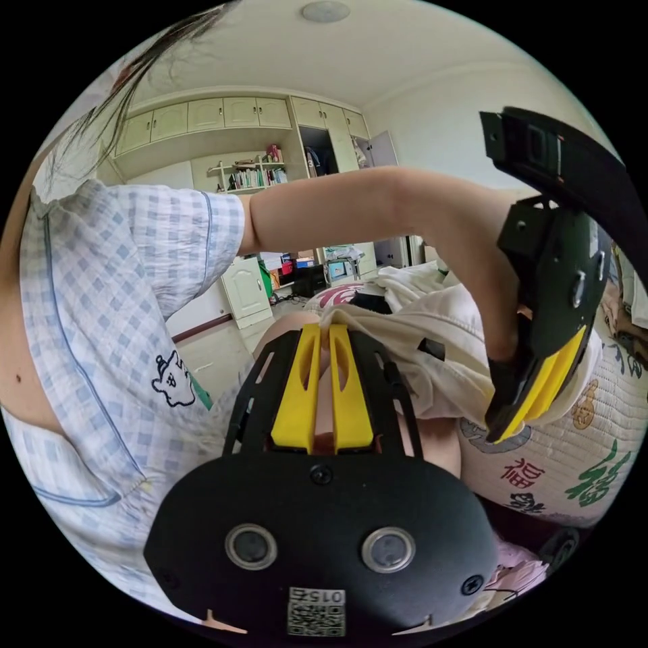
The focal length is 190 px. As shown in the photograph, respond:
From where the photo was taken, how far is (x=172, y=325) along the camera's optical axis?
1.933 metres

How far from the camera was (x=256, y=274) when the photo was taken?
1.800 m

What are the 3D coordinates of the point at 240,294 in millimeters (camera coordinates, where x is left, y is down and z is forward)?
(838, -339, 1758)

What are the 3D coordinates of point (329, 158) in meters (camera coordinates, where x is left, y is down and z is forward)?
(-0.053, -2.212, 1.905)

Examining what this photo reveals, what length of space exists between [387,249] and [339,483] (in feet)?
10.324

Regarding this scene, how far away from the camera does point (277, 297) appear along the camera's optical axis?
2.424 m

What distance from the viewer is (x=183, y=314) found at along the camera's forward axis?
6.504 ft

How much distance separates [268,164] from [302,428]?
2.850 meters

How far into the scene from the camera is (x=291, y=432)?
61 millimetres

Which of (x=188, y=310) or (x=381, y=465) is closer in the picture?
(x=381, y=465)

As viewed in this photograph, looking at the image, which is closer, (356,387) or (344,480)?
(344,480)

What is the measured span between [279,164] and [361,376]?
2.895 m

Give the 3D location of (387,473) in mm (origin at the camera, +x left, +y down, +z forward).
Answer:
(-17, 41, 44)

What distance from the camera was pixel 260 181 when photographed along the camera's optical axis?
1.878 m

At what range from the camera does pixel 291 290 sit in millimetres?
2531

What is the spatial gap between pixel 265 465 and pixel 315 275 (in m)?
2.146

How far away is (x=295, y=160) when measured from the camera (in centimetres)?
176.7

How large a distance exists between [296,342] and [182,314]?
8.429ft

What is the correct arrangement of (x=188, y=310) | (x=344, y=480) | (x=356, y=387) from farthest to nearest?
(x=188, y=310) > (x=356, y=387) > (x=344, y=480)

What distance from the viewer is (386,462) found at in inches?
1.83

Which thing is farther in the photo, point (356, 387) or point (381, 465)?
point (356, 387)

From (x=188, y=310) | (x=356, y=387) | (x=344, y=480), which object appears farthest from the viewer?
(x=188, y=310)

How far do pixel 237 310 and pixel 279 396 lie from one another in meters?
1.913
